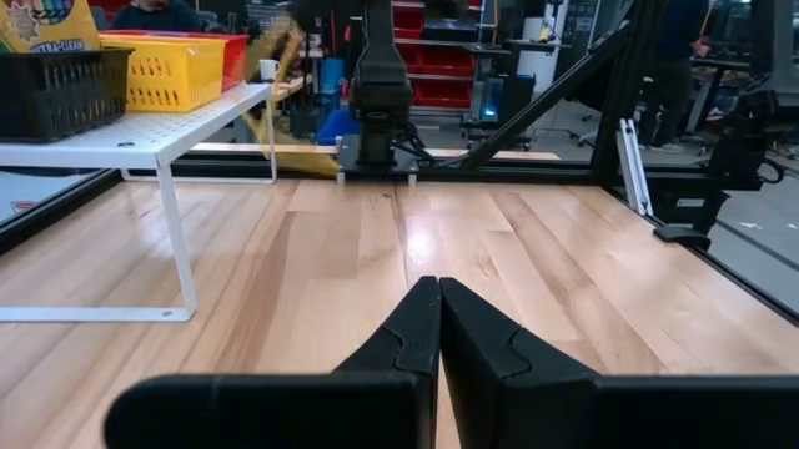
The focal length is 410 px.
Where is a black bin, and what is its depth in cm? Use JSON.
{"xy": [63, 87], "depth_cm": 25.9}
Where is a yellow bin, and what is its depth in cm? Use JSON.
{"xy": [172, 62], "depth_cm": 33.2}
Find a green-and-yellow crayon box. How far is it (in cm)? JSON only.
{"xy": [45, 25], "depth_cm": 25.5}
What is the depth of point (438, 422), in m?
0.246
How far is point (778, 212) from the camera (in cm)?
264.8
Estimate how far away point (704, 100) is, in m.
3.559
